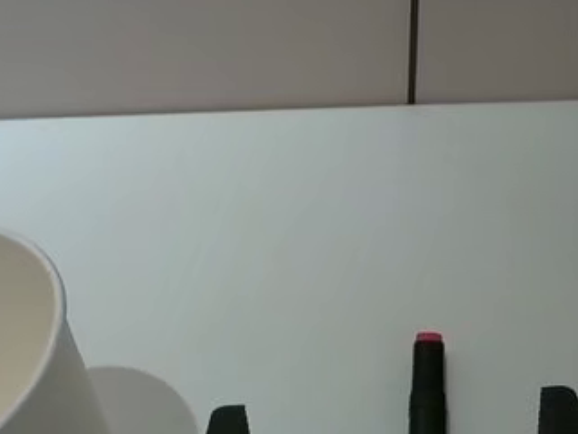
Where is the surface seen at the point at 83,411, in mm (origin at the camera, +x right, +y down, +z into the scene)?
(-70, 68, 257)

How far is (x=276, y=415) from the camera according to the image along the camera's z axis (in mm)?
339

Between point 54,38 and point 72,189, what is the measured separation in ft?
0.294

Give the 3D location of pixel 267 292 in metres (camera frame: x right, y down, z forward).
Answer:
(-0.011, 0.041, 0.387)

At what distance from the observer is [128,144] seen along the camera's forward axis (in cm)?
46.0

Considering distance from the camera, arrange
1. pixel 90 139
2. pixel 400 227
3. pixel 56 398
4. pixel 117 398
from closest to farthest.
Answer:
pixel 56 398 < pixel 117 398 < pixel 400 227 < pixel 90 139

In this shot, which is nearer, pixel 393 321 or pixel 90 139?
pixel 393 321

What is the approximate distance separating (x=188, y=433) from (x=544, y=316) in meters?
0.186

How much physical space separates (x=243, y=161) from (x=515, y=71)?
17.5cm

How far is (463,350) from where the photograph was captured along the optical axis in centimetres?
35.0

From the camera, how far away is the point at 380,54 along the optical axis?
417mm

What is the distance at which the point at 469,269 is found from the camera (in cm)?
38.3

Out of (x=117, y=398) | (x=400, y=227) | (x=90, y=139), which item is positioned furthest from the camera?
(x=90, y=139)

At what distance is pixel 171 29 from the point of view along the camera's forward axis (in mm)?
420

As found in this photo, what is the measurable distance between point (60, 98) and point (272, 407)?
0.809ft

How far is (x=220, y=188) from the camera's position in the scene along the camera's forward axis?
435mm

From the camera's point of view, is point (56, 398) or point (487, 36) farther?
point (487, 36)

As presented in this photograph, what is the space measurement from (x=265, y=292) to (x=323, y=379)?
62 mm

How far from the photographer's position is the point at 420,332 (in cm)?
35.9

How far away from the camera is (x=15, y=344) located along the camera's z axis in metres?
0.271

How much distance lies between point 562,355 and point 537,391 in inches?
0.98

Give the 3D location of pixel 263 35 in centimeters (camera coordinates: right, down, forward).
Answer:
(-1.4, -10.6, 41.6)

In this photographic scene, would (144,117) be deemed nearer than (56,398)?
No
